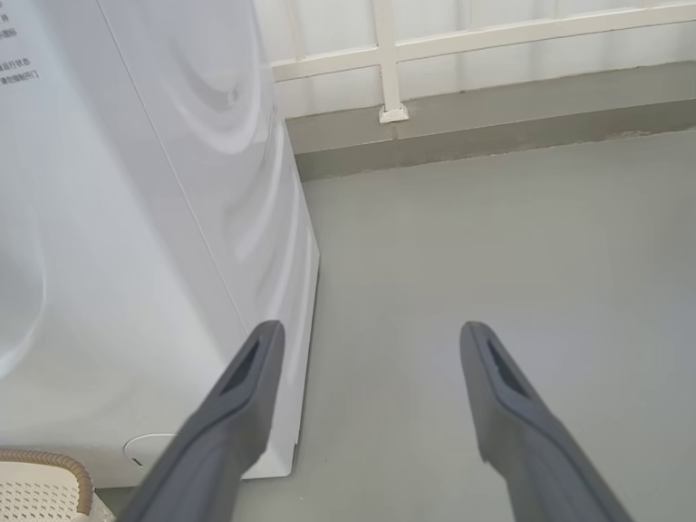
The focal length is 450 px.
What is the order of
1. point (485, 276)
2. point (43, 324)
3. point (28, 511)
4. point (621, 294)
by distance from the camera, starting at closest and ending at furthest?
point (43, 324) → point (28, 511) → point (621, 294) → point (485, 276)

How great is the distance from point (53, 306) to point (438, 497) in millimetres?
376

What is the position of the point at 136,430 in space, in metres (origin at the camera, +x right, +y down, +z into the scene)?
(-0.193, 0.156, 0.404)

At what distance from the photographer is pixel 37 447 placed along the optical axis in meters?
0.428

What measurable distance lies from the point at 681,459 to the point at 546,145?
0.672 m

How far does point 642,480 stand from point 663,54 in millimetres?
1010

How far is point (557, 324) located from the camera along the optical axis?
56.4cm

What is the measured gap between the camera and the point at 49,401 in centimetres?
37.6

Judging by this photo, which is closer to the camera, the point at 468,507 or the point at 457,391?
the point at 468,507

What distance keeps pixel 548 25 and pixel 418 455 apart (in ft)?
2.789

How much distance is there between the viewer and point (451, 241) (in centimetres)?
73.9

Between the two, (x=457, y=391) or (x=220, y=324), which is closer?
(x=220, y=324)

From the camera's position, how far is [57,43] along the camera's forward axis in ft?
0.662

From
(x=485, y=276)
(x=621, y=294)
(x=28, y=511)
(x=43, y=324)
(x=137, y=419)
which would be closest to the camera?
(x=43, y=324)

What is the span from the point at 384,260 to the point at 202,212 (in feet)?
1.438

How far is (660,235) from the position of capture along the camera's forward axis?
2.144 feet

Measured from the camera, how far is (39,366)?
0.346 meters

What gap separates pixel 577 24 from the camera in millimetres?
855

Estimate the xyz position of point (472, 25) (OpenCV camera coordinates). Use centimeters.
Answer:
(26.1, -49.1, 90.4)

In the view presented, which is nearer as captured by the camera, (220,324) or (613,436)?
(220,324)

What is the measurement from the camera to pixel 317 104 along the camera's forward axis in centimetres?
102.4

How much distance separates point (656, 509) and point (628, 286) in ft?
0.986

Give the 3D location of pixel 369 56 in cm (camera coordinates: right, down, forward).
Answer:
(4.4, -41.3, 88.3)
